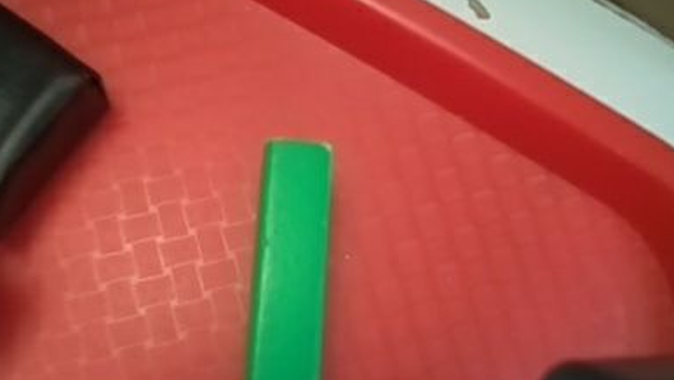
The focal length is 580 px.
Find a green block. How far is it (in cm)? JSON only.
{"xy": [288, 285], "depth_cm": 12.7}
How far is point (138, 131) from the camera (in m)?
0.152
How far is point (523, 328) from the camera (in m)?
0.153
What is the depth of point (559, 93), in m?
0.149
